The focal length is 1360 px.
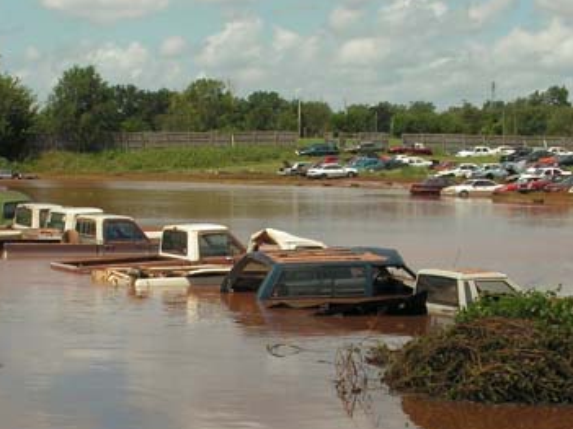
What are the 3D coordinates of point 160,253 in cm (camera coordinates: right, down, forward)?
(-299, 93, 3227)

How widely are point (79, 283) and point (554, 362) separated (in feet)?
51.4

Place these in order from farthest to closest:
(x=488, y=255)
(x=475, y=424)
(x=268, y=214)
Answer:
(x=268, y=214), (x=488, y=255), (x=475, y=424)

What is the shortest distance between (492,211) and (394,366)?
50024 millimetres

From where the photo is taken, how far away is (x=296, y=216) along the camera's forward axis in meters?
59.6

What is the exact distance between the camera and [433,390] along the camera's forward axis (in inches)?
656

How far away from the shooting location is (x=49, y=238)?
36.3 metres

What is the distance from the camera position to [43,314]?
976 inches

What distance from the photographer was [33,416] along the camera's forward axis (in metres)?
15.8

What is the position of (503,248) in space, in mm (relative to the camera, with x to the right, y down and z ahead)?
(6864, 1096, 43289)

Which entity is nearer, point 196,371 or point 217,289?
point 196,371

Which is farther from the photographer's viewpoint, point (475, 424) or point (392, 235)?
point (392, 235)

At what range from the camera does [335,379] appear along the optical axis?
1818cm

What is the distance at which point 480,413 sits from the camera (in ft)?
52.2

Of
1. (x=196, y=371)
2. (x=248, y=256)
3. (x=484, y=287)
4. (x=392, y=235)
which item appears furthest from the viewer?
(x=392, y=235)

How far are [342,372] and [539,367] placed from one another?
2941 millimetres

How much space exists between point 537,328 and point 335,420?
8.94 ft

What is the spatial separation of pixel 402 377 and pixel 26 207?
2475cm

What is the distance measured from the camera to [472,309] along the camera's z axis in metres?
17.1

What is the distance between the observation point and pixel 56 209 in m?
38.6

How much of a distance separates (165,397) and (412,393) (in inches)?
122

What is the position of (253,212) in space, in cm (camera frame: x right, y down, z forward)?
(-150, -7, 6255)

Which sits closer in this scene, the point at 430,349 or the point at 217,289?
the point at 430,349
